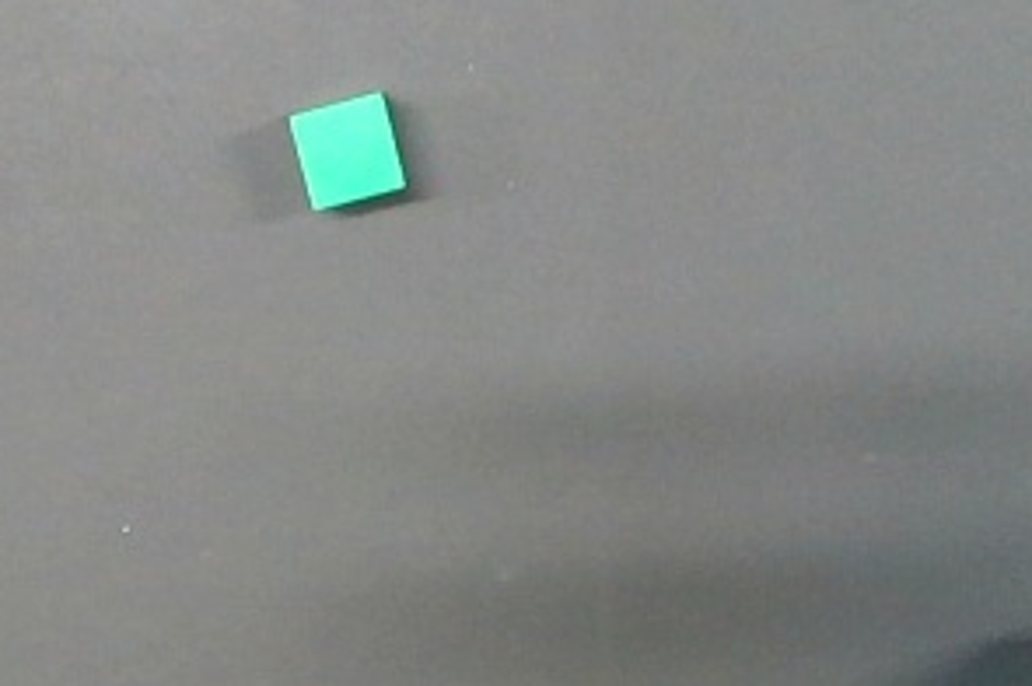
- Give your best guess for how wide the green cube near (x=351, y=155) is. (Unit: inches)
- 1.4 inches.
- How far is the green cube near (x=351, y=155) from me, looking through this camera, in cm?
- 50.6 centimetres.
